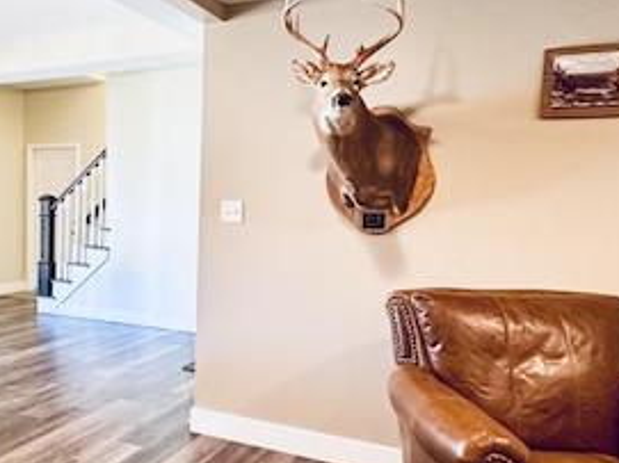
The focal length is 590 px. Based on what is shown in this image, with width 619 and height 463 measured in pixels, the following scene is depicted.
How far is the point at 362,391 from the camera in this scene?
10.1 ft

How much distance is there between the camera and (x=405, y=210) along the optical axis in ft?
9.83

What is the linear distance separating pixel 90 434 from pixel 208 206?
4.75 ft

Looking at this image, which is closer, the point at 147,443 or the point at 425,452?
the point at 425,452

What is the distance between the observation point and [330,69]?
2557mm

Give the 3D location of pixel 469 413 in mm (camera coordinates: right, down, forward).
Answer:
(433, 538, 1884)

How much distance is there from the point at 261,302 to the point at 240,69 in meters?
1.26

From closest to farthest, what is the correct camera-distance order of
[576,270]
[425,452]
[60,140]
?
1. [425,452]
2. [576,270]
3. [60,140]

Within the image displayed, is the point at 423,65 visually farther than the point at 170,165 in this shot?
No

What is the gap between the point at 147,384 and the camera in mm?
4100

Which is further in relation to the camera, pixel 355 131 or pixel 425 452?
pixel 355 131

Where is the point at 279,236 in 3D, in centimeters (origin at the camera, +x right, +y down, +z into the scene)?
(-19, 3, 319)

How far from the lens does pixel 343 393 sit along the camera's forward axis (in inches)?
122

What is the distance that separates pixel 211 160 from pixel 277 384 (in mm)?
1273

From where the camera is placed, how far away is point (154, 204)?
6.00m

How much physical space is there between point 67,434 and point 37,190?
5.48 m

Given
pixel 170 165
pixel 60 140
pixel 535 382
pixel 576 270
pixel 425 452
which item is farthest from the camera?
pixel 60 140

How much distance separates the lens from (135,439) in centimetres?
311

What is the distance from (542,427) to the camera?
2.39 meters

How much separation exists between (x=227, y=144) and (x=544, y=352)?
69.9 inches

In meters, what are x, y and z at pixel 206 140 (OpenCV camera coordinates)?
(-0.60, -0.51, 3.31)

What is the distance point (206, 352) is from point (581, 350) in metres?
1.77

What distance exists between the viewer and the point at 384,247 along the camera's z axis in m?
3.05
